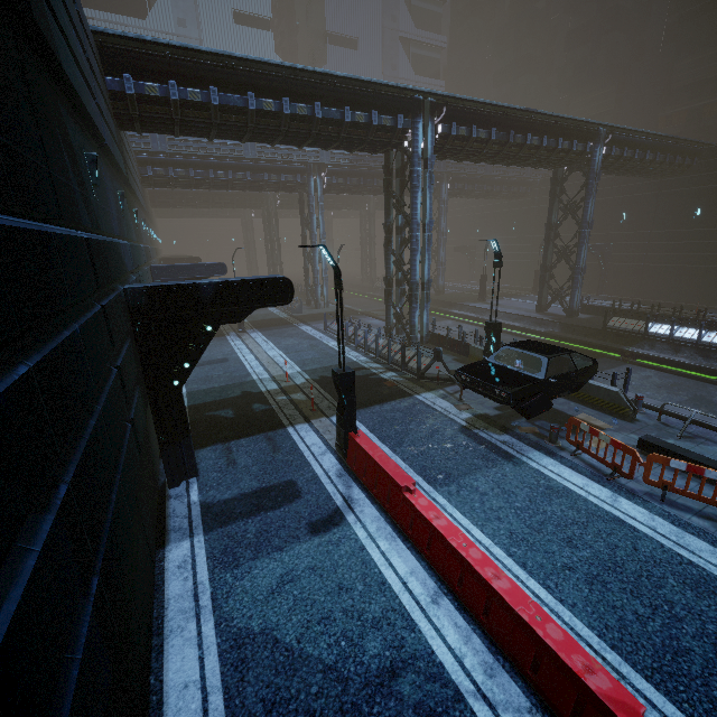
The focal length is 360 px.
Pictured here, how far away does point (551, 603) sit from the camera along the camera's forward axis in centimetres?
581

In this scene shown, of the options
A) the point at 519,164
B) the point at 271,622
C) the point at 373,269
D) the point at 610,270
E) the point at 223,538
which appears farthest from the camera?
the point at 373,269

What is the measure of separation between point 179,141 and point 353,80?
16211mm

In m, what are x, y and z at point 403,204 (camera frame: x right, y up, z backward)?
(2.36, 8.00, -18.62)

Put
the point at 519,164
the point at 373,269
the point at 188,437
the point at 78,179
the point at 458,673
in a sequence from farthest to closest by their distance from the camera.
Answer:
the point at 373,269 > the point at 519,164 > the point at 188,437 > the point at 78,179 > the point at 458,673

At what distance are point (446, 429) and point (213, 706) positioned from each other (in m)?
8.40

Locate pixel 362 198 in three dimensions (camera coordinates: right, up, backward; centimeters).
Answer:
(52, 2128, -4778)

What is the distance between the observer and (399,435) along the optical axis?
1103cm

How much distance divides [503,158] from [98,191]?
21.0 meters

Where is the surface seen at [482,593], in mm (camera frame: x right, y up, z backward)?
(1887, -3578, -5465)

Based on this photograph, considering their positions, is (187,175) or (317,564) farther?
(187,175)

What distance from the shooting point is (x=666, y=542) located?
6.88 meters

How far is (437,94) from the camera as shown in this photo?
16562mm

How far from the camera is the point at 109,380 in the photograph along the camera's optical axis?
4.88 meters

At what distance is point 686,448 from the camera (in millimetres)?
9859

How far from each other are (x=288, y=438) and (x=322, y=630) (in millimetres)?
6003

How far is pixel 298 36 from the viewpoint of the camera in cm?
5806

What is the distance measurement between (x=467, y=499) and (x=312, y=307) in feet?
92.2

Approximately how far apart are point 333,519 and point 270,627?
2.43m

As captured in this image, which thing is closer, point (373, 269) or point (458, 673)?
point (458, 673)

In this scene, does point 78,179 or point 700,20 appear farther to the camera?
point 700,20

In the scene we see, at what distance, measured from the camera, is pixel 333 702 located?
4.64 m

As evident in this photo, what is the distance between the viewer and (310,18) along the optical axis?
53.8 m
